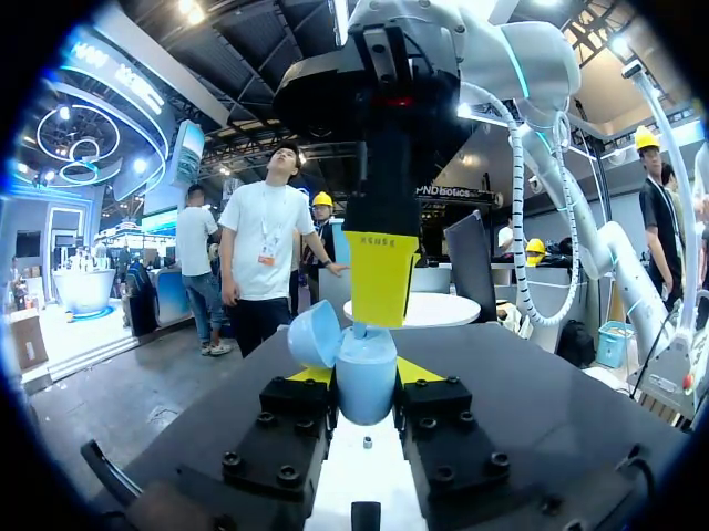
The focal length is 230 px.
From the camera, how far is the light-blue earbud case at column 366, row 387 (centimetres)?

9 centimetres

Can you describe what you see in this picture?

A small light-blue container with its lid flipped open sits between my gripper's fingers, below a yellow piece hanging from above, in a busy exhibition hall with people and a white robot arm in the background.

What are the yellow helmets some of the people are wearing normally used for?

They are used to protect the head from knocks and falling objects.

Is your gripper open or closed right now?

It is closed around an object.

